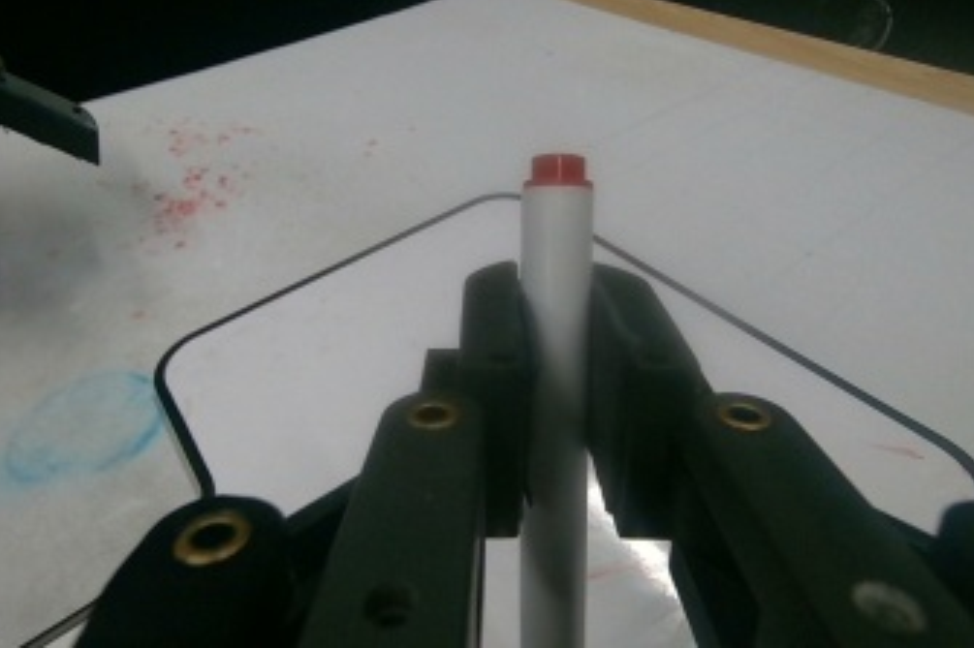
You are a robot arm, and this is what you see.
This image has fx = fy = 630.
Between the faint blue smudge circle and the image centre, which has the smaller pixel x-coordinate, the centre or the object? the object
If I flick the faint blue smudge circle sideways toward whichever left-or-right border of the image is closest, does it go left or right? left
